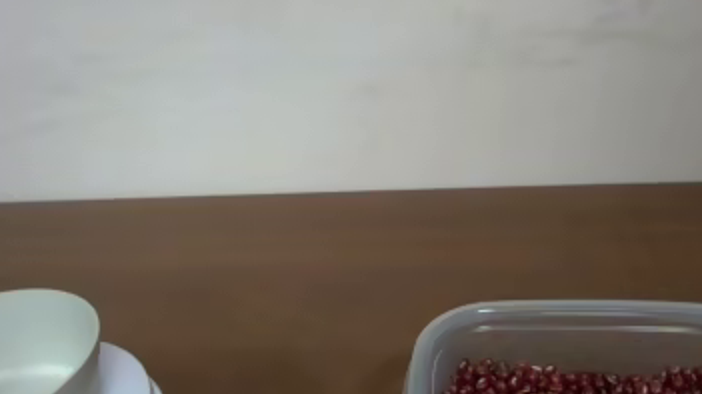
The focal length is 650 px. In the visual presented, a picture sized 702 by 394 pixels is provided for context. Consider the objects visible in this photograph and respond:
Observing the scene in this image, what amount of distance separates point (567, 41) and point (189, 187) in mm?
383

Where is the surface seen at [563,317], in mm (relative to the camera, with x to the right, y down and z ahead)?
(99, 57, 303)

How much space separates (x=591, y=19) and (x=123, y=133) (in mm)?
446

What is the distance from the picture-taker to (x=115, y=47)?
2.033 feet

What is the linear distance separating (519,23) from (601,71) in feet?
0.27

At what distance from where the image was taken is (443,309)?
44.3 cm

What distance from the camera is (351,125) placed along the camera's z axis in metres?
0.62

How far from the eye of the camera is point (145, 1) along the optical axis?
599 mm

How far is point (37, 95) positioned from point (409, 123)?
1.219 ft

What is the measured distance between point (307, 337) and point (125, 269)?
7.76 inches

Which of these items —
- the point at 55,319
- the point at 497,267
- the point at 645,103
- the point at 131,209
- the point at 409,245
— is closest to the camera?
the point at 55,319

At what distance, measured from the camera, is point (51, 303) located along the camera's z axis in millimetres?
335

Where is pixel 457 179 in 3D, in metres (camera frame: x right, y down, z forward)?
(0.100, -0.016, 0.624)

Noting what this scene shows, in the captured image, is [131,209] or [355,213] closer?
[355,213]

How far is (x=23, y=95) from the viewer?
2.139ft

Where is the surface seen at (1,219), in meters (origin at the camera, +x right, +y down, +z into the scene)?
(-0.364, 0.023, 0.662)

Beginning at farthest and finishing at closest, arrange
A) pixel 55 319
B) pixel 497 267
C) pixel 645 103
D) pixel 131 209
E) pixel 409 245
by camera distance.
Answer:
pixel 131 209 → pixel 645 103 → pixel 409 245 → pixel 497 267 → pixel 55 319

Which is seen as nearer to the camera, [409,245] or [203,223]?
[409,245]

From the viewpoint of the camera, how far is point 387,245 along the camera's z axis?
1.762ft

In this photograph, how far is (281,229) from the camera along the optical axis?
1.912ft

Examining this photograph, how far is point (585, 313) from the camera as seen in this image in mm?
302

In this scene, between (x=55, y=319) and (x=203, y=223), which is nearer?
(x=55, y=319)

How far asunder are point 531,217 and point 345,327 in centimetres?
21.4
